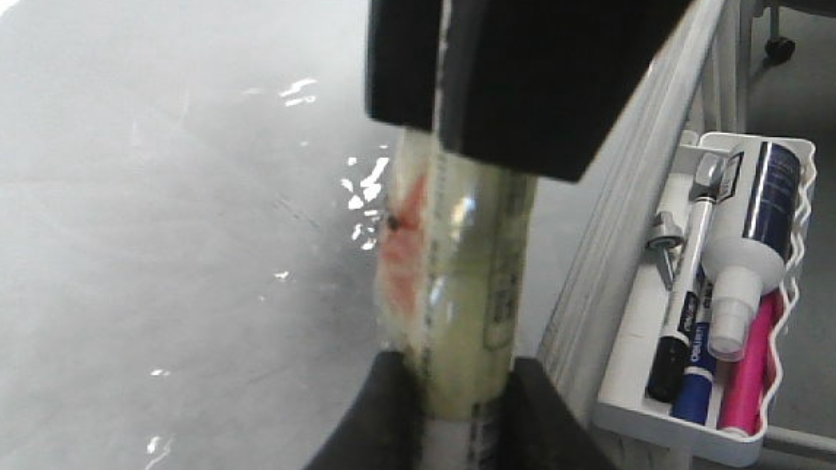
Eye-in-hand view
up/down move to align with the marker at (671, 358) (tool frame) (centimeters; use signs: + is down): 13.4
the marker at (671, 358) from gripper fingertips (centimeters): 28.5
